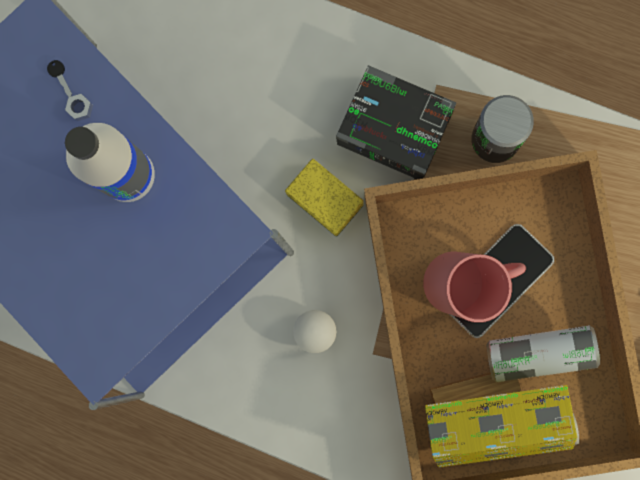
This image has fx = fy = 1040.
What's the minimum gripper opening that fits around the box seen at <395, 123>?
0.13 m
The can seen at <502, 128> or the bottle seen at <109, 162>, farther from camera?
the can
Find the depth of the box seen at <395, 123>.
1.36 m
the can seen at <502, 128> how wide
0.06 m
